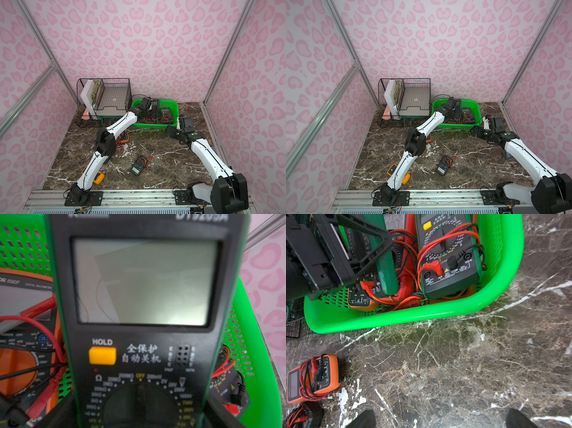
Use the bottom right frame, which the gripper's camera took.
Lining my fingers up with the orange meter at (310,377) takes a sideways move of 0.304 meters to the left.
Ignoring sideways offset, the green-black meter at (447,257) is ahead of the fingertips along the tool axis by 0.141 meters.
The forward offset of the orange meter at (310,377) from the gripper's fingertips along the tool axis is 0.189 meters.
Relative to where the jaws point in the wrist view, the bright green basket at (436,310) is 0.043 meters up.
